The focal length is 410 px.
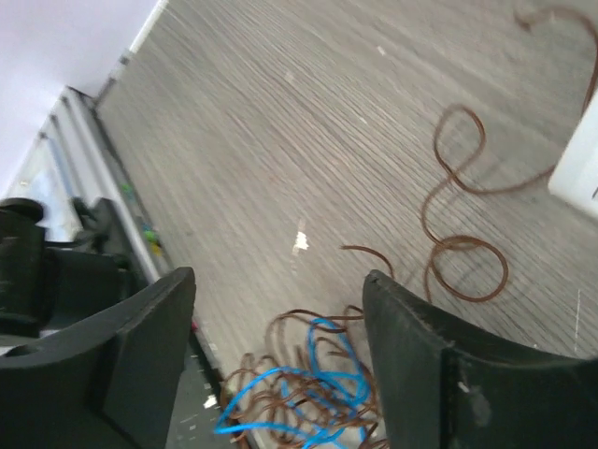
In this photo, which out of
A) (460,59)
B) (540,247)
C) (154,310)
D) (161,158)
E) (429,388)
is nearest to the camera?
(429,388)

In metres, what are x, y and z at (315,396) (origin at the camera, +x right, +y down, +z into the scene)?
(0.009, 0.096, 0.225)

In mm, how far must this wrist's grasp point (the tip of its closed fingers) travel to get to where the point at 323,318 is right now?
93

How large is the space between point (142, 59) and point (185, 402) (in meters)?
0.338

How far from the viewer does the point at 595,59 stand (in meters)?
0.185

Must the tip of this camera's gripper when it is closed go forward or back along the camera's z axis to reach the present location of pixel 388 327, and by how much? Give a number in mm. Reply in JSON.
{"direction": "back", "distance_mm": 35}

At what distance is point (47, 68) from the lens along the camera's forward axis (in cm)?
47.7

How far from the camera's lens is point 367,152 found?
0.787ft

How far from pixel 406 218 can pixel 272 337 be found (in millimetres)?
109

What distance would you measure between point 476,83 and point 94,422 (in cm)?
22.0

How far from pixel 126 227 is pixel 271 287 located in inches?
6.87

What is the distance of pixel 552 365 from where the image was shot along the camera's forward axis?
4.6cm

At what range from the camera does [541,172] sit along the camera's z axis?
0.187 metres

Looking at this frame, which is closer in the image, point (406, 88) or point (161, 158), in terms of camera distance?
point (406, 88)

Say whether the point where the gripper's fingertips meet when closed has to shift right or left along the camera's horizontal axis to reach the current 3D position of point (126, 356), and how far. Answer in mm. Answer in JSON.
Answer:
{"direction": "left", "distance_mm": 28}

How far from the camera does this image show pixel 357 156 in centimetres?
24.4

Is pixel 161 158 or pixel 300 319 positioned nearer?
pixel 300 319

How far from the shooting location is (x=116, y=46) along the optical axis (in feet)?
1.653

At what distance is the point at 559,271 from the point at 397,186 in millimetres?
86

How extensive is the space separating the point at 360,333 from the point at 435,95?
13.6cm

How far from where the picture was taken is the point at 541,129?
19.0 cm

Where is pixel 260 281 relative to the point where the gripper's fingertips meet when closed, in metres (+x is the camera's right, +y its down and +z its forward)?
(-0.017, 0.017, 0.116)

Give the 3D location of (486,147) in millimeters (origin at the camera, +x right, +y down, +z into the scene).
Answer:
(92, -38, 203)

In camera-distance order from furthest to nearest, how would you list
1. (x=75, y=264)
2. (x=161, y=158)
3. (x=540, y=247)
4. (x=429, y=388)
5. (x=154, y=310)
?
(x=161, y=158) → (x=75, y=264) → (x=540, y=247) → (x=154, y=310) → (x=429, y=388)

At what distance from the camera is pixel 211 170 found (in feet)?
1.035

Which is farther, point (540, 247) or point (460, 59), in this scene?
point (460, 59)

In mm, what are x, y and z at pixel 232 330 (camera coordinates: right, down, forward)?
(-45, 71, 269)
